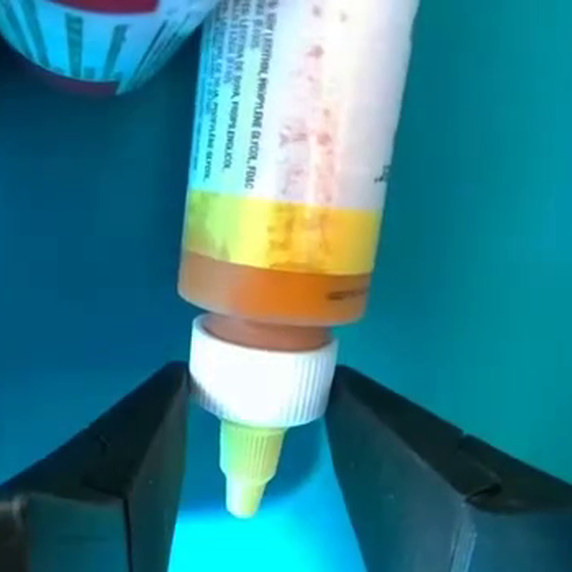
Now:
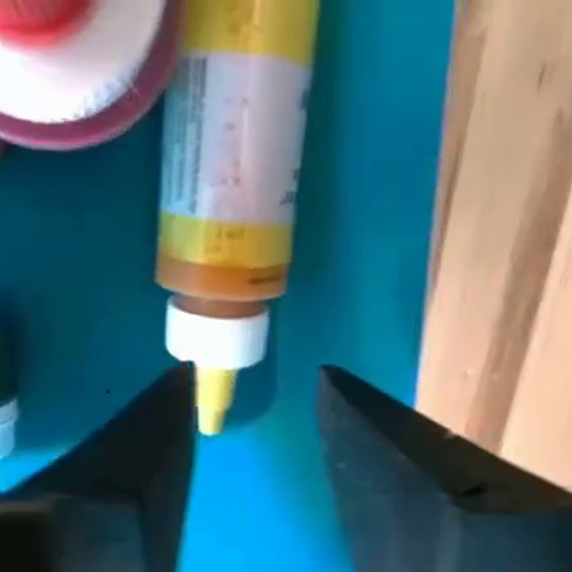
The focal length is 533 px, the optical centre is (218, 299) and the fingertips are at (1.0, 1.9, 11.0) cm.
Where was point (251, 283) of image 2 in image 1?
[329, 298]
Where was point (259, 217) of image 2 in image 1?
[353, 196]
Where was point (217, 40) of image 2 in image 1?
out of view
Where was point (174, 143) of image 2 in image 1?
[221, 83]
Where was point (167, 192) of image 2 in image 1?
[206, 158]
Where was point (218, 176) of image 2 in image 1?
[294, 129]
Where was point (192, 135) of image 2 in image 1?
[253, 66]
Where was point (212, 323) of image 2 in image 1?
[263, 359]
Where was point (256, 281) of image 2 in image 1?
[337, 295]
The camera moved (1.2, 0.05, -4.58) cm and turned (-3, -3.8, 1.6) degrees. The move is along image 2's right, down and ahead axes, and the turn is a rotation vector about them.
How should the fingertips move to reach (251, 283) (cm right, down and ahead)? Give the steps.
Match in image 1: (329, 298)
Lens distortion: small
With the camera's turn undone = (329, 298) rotated by (3, 3.8, -1.6) degrees = (366, 266)
Disparity in x = 366 - 251 = 115 px
Pixels from centre = 366 - 218 = 148 px
Depth = (focal length · move right - pixels from centre · move ahead) / disparity = (533 · 1.2 - 148 · (-4.58)) / 115 = (639.6 - (-677.84)) / 115 = 1317.44 / 115 = 11.5 cm
Right of the camera = (x - centre x) · depth / focal length = (251 - 218) · 11.5 / 533 = 0.7 cm
Down from the camera = (y - centre y) · depth / focal length = (283 - 299) · 11.5 / 533 = -0.3 cm
From the fingertips = (right, down, depth) - fingertips = (0.7, -0.3, 11.5) - (1.0, 1.9, 11.0) = (-0.3, -2.2, 0.5) cm
Between the fingers? no
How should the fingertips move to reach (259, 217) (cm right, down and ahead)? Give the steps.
Match in image 1: (353, 196)
Lens distortion: small
With the camera's turn undone = (353, 196) rotated by (3, 3.8, -1.6) degrees = (390, 160)
Disparity in x = 390 - 259 = 131 px
Pixels from centre = 390 - 218 = 172 px
Depth = (focal length · move right - pixels from centre · move ahead) / disparity = (533 · 1.2 - 172 · (-4.58)) / 131 = (639.6 - (-787.76)) / 131 = 1427.36 / 131 = 10.9 cm
Right of the camera = (x - centre x) · depth / focal length = (259 - 218) · 10.9 / 533 = 0.8 cm
Down from the camera = (y - centre y) · depth / focal length = (217 - 299) · 10.9 / 533 = -1.7 cm
From the fingertips = (right, down, depth) - fingertips = (0.8, -1.7, 10.9) - (1.0, 1.9, 11.0) = (-0.2, -3.6, -0.1) cm
Between the fingers? no
